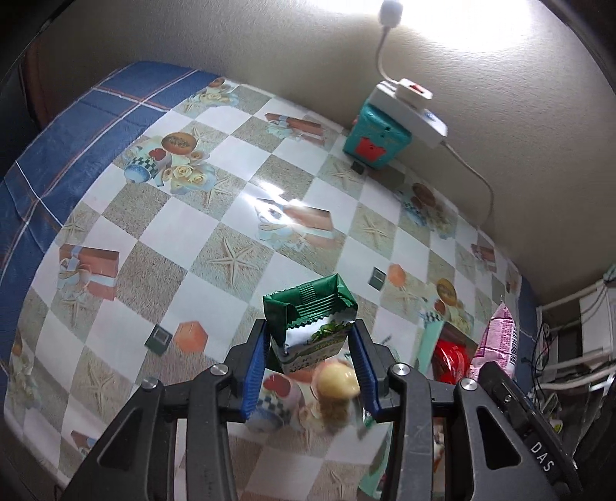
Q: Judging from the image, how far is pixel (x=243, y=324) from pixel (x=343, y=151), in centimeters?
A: 28.7 centimeters
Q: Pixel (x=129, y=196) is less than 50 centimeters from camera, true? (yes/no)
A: yes
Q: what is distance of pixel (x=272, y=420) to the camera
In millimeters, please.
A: Looks like 183 millimeters.
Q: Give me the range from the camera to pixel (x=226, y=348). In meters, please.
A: That's 0.194 meters.
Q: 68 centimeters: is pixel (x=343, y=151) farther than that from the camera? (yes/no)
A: no
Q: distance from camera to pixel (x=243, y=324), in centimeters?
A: Its depth is about 20.7 centimeters.
